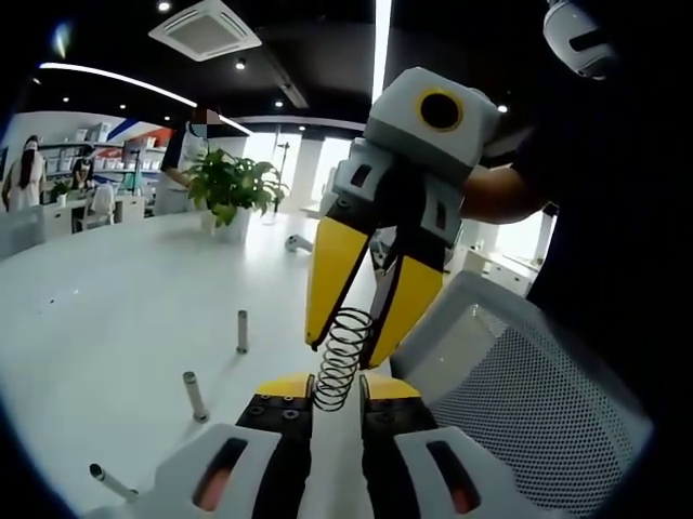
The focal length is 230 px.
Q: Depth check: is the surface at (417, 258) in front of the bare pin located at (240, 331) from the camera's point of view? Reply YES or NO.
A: YES
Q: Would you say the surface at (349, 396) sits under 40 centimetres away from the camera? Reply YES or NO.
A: YES
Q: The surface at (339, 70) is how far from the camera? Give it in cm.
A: 261.3 centimetres, roughly.
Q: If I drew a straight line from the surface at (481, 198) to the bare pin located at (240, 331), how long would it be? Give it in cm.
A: approx 36.0 centimetres
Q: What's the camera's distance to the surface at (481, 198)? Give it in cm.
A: Depth: 26.5 centimetres.
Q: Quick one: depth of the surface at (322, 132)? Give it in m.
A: That's 4.548 metres.
